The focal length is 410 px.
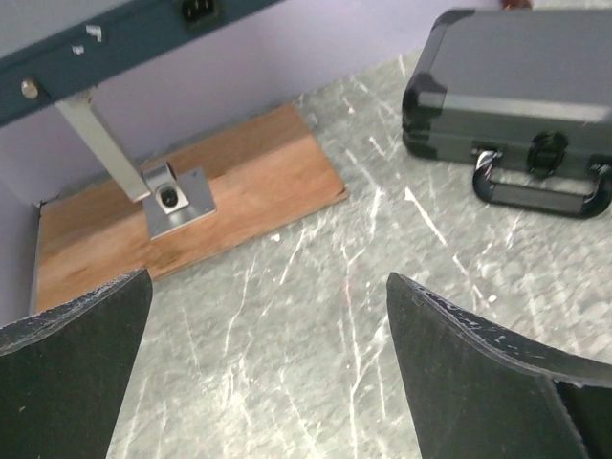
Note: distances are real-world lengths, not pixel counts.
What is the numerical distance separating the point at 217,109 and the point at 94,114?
26.6 cm

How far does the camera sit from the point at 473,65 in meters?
0.504

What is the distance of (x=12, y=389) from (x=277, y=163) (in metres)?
0.539

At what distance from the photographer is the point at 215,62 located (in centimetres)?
62.6

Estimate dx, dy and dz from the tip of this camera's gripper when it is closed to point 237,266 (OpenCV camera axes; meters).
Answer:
(-0.073, 0.028, 0.371)

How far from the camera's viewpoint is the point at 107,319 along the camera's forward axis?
111 mm

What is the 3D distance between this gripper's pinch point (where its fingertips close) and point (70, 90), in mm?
245

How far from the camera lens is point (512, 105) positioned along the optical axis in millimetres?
457

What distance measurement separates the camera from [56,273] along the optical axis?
0.554 meters

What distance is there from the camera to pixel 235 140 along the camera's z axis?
0.645 m

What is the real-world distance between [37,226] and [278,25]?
523mm

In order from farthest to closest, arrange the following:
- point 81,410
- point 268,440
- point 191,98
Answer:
point 191,98, point 268,440, point 81,410

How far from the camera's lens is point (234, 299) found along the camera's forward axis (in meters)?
0.491

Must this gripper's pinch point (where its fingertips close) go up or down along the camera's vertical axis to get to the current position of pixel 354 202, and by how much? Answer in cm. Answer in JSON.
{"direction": "up", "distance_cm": 5.4}

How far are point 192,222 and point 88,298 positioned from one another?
464mm

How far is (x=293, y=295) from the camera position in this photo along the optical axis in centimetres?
48.1

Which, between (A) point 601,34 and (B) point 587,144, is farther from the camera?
(A) point 601,34

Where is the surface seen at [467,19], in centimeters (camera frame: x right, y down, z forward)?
(21.5, -28.1, 56.3)

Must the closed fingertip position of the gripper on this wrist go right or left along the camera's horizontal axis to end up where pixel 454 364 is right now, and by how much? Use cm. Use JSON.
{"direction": "right", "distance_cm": 4.7}

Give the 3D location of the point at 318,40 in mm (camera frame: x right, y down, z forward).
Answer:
(19, -297, 652)

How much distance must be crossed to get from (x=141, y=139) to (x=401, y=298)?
0.649 m

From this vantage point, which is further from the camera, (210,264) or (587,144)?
(210,264)

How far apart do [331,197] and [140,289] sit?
419 mm

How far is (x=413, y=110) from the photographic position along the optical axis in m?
0.500

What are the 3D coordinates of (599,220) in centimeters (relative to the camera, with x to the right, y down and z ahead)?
(31.9, -1.0, 46.4)

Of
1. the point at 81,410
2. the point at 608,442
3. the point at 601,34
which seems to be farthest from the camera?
the point at 601,34

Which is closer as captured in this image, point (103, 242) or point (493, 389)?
point (493, 389)
